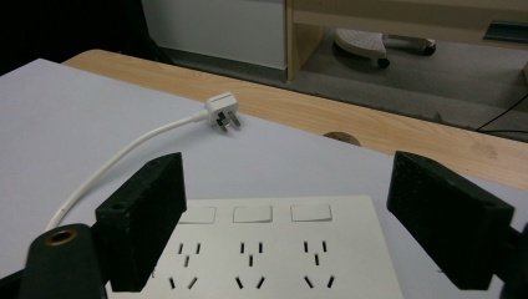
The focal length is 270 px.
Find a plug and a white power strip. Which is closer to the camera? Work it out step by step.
Plug: at (222, 104), depth: about 29.7 cm
White power strip: at (298, 247), depth: about 18.6 cm
Compare the depths: 18.6 < 29.7
Closer: white power strip
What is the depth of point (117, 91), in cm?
39.5
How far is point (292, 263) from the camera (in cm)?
17.8
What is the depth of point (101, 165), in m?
0.289
